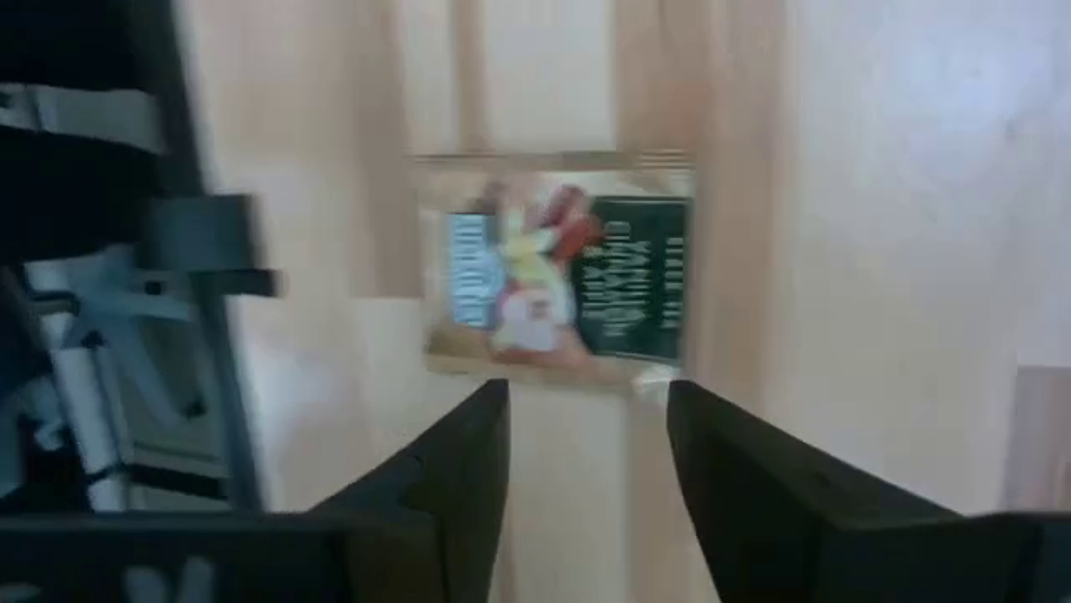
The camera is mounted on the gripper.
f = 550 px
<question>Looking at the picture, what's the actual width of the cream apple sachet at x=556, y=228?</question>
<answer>roughly 7.5 cm</answer>
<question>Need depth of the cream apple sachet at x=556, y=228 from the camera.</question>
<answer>Maybe 14.3 cm.</answer>
